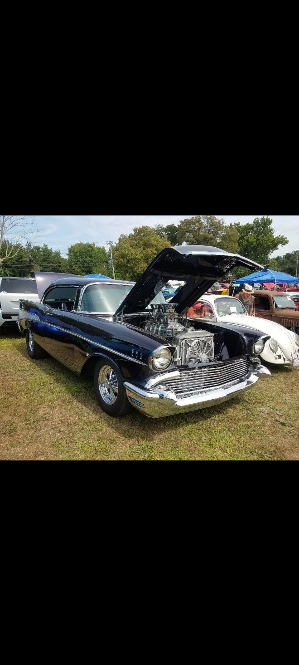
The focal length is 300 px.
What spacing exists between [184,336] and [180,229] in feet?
124

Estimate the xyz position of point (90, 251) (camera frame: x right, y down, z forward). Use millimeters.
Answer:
(-13283, -18262, 66705)

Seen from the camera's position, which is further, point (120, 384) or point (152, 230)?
point (152, 230)

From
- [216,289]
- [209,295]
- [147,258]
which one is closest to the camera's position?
[209,295]

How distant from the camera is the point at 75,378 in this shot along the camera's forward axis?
181 inches

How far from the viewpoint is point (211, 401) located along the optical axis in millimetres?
2997

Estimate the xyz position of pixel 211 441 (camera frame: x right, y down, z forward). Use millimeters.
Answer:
(626, 1102, 2976)

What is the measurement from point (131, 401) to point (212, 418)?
117cm

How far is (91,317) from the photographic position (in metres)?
3.96

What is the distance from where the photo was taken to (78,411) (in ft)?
11.7

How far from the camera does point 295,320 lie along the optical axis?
7071 mm

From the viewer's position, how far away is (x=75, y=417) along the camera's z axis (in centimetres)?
340

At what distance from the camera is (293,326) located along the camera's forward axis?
711 cm

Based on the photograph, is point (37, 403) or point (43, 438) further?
point (37, 403)

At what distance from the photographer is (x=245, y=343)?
154 inches

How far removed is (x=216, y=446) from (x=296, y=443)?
0.86 meters

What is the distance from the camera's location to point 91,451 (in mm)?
2737

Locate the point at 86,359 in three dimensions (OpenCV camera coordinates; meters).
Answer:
(-0.79, 0.34, 3.67)

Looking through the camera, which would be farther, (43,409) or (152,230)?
(152,230)

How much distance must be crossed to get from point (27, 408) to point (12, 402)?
30 centimetres

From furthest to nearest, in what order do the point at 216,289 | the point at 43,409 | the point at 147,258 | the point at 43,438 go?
the point at 147,258, the point at 216,289, the point at 43,409, the point at 43,438

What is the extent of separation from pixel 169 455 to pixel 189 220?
38.6m

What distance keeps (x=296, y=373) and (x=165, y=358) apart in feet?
12.0
